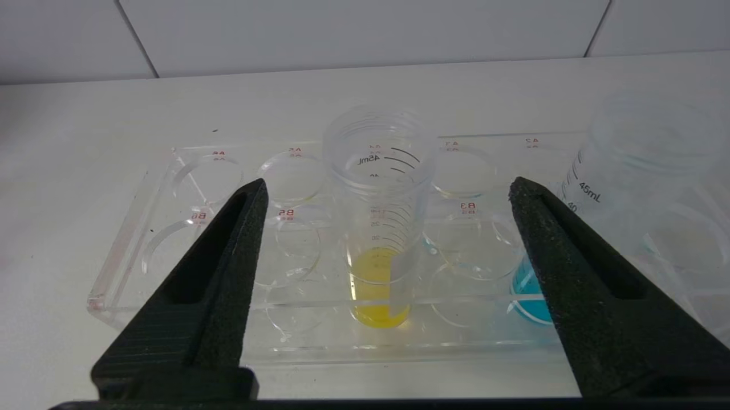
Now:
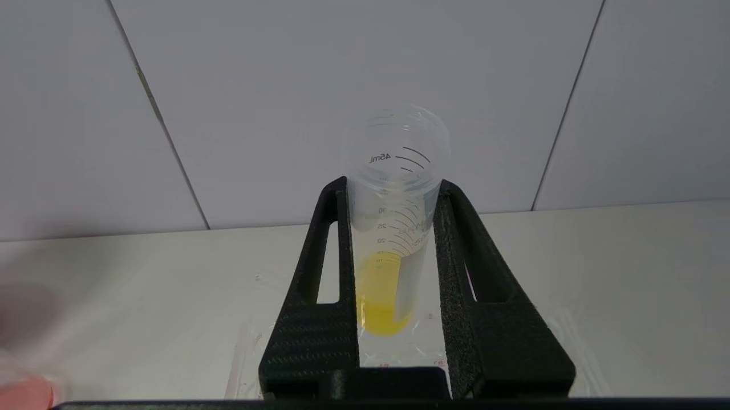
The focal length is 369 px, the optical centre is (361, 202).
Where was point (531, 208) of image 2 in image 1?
[585, 54]
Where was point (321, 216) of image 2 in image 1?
on the gripper
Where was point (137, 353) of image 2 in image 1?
[49, 214]
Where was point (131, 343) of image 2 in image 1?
[43, 202]
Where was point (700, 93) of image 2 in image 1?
out of view
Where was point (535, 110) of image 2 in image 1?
out of view
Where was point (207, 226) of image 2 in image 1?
[156, 75]
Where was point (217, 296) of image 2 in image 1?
[160, 150]
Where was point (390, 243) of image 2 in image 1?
moved
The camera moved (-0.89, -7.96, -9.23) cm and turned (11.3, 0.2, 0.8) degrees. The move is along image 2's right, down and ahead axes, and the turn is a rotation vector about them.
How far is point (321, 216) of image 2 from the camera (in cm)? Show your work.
Same point in image 1: it moves with the camera, so can't triangulate
Depth by eye: about 11.1 cm
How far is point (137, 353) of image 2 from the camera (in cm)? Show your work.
Same point in image 1: (49, 214)
Lens distortion: small
With the camera's turn undone = (49, 214) rotated by (-11.3, -0.2, -0.8) degrees = (39, 293)
Disparity in x = 39 - 137 = -98 px
Pixels from centre = 39 - 361 = -322 px
Depth = (focal length * move right - pixels from centre * move ahead) / disparity = (369 * (-0.89) - (-322) * (-9.23)) / (-98) = (-328.41 - 2972.06) / (-98) = -3300.47 / (-98) = 33.7 cm
